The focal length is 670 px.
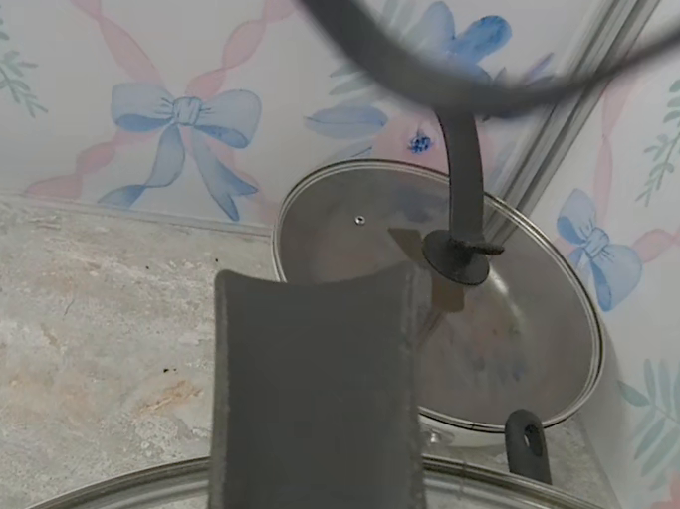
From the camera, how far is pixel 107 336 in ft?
1.814

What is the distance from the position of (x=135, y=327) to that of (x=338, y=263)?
182mm

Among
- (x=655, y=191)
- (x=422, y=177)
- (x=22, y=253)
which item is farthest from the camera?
(x=422, y=177)

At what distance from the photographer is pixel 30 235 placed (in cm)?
60.8

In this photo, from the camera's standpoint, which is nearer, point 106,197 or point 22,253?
point 22,253

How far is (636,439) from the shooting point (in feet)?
2.020

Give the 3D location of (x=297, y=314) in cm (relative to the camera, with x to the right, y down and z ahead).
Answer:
(-0.8, 1.1, 12.5)

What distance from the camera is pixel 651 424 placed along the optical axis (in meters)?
0.605

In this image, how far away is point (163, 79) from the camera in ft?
2.186

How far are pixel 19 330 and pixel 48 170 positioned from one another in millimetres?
216

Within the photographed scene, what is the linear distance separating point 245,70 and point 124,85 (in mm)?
113

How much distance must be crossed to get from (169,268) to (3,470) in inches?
9.26

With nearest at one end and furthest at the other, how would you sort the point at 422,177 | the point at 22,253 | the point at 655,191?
the point at 22,253
the point at 655,191
the point at 422,177

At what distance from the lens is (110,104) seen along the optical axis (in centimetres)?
66.9

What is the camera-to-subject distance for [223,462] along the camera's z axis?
0.326 ft

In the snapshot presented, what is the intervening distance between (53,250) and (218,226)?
161 mm

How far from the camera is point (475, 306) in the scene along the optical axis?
643mm

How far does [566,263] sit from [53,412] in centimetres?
49.1

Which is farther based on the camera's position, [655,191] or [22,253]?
[655,191]

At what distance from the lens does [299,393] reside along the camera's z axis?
110 mm

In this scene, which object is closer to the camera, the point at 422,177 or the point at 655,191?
the point at 655,191

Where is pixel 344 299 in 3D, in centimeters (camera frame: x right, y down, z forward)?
(0.1, 0.9, 12.9)

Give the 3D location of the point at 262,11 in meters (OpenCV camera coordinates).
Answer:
(-0.071, -0.197, 0.649)
